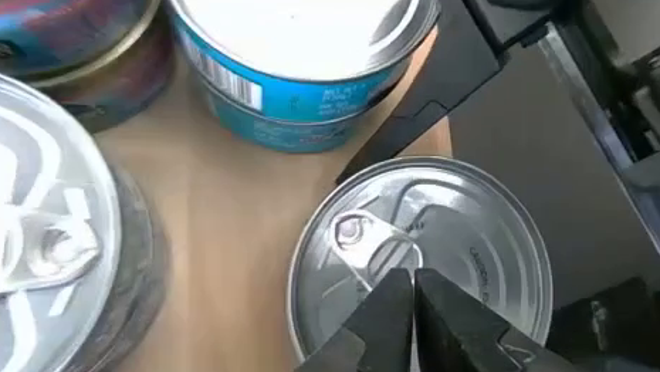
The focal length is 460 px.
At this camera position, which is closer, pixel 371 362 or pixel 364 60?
pixel 371 362

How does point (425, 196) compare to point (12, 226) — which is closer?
point (12, 226)

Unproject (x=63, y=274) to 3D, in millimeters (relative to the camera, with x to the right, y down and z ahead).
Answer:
(-61, 21, 111)

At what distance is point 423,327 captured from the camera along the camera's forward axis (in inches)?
3.45

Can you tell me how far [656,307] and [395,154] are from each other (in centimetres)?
10.3

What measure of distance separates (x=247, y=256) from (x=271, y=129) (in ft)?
0.164

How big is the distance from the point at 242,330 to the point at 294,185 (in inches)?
2.34

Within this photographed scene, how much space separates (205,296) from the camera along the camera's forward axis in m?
0.173

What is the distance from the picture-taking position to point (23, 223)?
0.112 m

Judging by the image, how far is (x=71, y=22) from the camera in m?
0.127

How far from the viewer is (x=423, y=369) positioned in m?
0.091

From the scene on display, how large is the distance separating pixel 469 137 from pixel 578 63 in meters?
0.094

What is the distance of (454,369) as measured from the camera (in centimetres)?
7.0

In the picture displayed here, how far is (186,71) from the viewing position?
0.635 feet

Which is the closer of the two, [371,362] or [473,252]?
[371,362]

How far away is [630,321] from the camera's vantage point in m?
0.146

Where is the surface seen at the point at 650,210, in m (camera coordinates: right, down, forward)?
(0.089, 0.007, 0.119)

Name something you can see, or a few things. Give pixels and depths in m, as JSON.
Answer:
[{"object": "lid", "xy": [466, 253], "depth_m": 0.143}, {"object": "blue-labelled tin", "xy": [297, 31], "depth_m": 0.133}]
